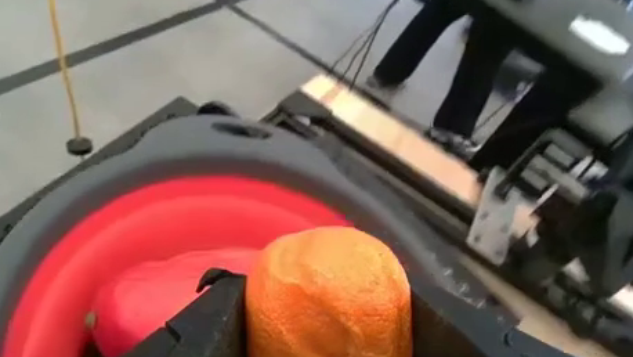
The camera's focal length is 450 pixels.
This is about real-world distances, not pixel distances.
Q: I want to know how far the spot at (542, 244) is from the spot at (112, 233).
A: 0.505 m
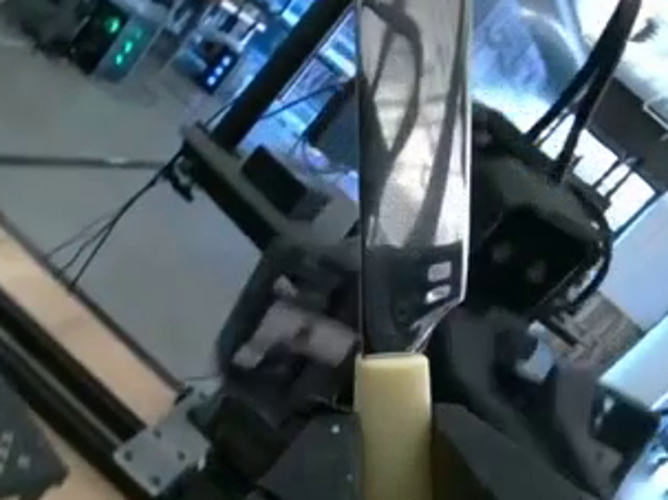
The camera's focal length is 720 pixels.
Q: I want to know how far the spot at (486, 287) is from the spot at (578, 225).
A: 0.042 m
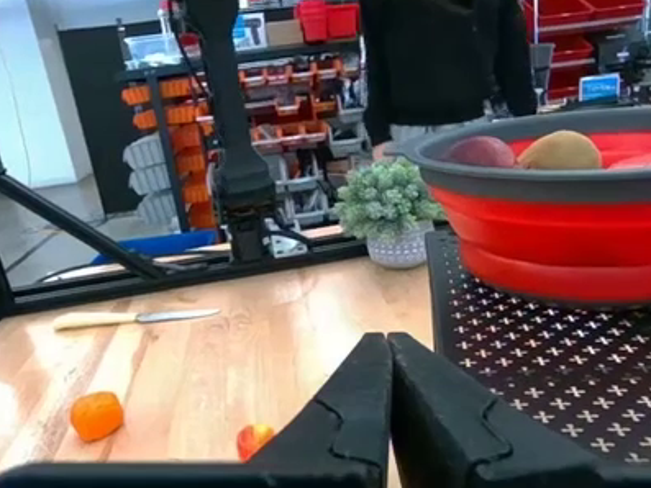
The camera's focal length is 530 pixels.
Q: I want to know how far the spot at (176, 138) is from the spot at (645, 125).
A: 2.509 m
